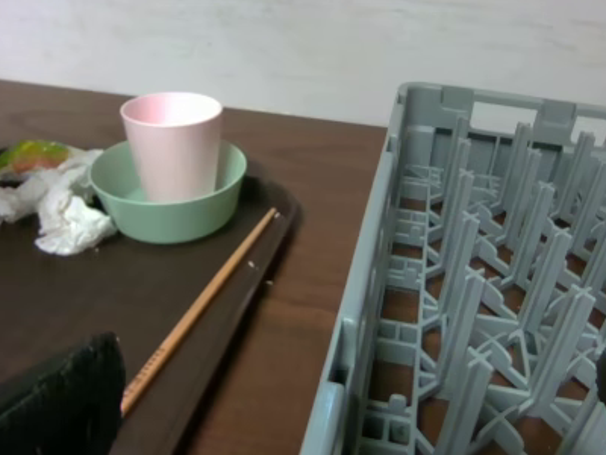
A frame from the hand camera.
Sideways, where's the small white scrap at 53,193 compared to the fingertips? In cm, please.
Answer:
It's 22.6 cm left.
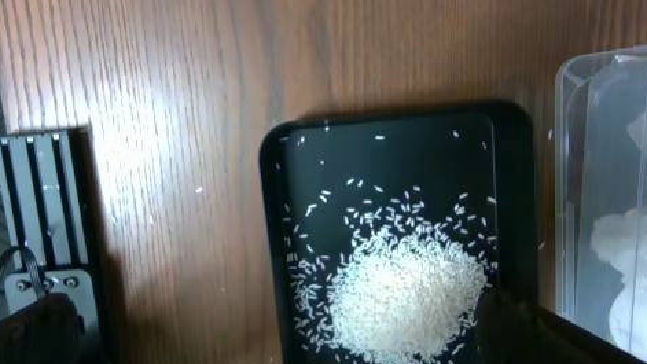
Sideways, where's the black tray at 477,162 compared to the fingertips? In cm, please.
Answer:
It's 15.8 cm right.
